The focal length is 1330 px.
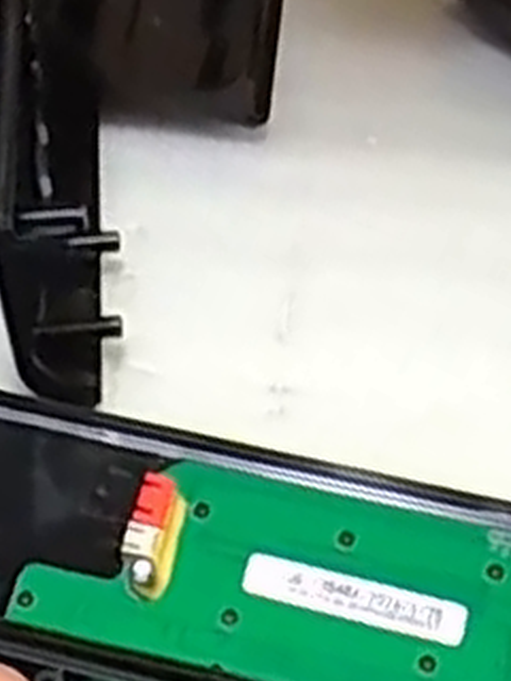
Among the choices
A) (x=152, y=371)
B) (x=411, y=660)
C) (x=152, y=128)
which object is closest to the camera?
(x=411, y=660)

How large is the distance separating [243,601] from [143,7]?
0.676 feet

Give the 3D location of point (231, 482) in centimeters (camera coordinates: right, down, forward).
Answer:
(-0.6, 3.3, 31.1)

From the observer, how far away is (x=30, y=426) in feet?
1.071

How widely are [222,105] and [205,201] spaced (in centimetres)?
3.5

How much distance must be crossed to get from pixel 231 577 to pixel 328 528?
0.027 m

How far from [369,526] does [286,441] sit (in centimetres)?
3.7

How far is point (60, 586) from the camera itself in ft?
0.955

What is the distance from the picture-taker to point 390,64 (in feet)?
1.398

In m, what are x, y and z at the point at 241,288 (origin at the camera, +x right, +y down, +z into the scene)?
(-0.004, -0.014, 0.363)

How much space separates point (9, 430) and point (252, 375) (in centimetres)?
6.5

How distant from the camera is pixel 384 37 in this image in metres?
0.435

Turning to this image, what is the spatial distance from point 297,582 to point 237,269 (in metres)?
0.103

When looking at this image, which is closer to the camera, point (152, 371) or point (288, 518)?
point (288, 518)

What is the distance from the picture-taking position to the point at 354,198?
390mm

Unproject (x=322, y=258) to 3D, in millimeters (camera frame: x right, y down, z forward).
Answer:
(18, -22, 374)

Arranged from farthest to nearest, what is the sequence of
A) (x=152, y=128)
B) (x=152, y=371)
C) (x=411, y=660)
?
(x=152, y=128) > (x=152, y=371) > (x=411, y=660)

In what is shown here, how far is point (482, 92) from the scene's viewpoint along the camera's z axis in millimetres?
421

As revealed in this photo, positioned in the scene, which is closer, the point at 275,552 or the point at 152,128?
the point at 275,552

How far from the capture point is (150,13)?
41.7 cm

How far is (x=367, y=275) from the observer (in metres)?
0.370

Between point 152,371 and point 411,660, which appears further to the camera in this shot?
point 152,371

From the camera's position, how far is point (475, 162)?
0.401 metres
